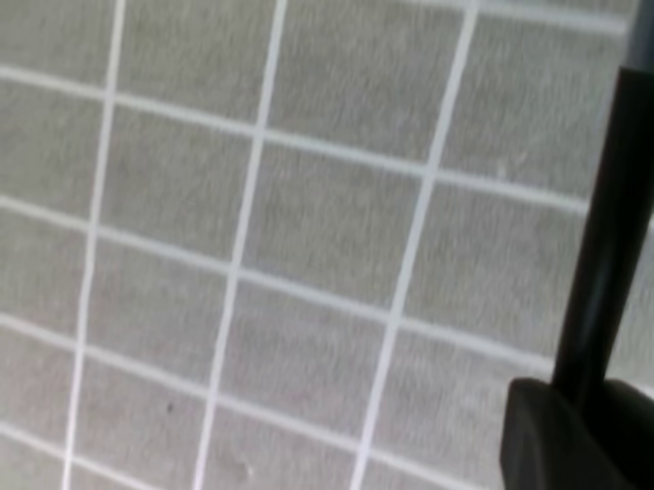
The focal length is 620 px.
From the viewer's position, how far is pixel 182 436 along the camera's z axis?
0.720ft

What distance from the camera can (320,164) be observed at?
0.190 meters

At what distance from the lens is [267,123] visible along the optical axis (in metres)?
0.193

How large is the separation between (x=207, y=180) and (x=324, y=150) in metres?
0.040

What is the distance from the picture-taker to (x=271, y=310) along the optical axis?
20.2 cm

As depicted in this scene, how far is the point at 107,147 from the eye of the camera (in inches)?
8.23

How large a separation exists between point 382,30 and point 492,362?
0.334 ft

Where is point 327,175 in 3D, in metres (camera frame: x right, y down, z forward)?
(0.003, -0.027, 0.190)

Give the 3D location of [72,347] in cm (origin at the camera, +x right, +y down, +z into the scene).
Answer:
(-8.8, 3.1, 22.6)

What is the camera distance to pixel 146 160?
0.676 feet

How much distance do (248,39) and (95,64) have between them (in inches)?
2.14

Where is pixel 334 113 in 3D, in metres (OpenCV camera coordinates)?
(0.005, -0.045, 0.186)

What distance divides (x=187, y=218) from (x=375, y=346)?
0.244ft

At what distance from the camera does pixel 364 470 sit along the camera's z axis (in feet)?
0.662

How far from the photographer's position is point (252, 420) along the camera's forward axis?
0.211 m

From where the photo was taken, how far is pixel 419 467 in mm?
196

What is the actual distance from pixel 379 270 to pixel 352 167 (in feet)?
0.106
